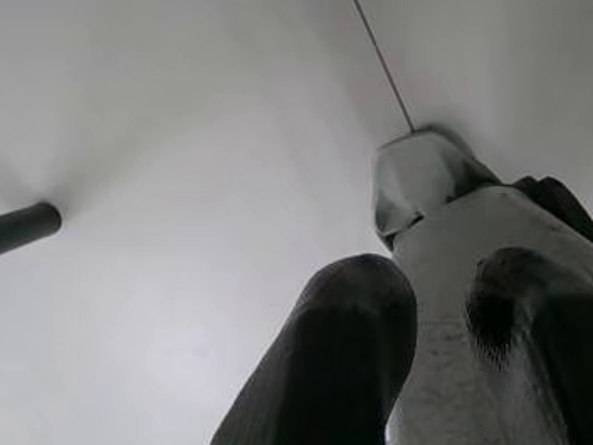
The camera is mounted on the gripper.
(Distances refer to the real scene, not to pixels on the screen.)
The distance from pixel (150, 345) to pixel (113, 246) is 10 cm.
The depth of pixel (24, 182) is 67 cm.
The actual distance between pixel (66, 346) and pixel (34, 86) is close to 25 cm.
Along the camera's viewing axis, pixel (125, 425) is 70 cm out.
